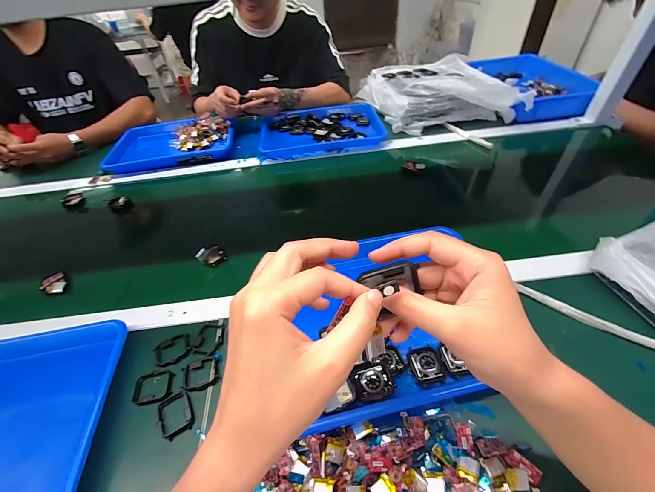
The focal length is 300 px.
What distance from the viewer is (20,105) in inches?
39.91

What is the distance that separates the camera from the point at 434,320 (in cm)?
18.5

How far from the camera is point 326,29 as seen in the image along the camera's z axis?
93.5cm

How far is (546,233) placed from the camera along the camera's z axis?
879mm

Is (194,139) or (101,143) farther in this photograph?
(101,143)

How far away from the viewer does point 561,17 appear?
1.171m

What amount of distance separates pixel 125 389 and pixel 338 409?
28.9 centimetres

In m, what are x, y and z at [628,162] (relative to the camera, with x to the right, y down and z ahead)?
(0.839, -0.232, 0.838)

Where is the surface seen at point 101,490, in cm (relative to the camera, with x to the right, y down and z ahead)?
(-24.9, 27.0, 33.2)

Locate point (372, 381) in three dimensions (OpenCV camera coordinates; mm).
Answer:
(51, 151, 335)

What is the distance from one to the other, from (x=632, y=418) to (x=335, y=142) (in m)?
0.699

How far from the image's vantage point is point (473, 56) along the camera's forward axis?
1.608 metres

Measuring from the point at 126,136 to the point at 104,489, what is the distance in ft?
2.816

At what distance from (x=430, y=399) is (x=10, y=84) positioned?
1.477m

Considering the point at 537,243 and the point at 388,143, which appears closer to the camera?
the point at 388,143

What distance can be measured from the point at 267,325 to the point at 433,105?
0.770 m

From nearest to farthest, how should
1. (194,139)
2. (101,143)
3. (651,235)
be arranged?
(651,235)
(194,139)
(101,143)

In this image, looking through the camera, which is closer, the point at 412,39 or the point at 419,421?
the point at 419,421

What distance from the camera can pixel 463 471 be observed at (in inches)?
11.29

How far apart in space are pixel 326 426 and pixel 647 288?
0.424 meters

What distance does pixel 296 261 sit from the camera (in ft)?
0.625

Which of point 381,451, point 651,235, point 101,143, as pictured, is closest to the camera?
point 381,451

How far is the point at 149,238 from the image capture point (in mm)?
1350
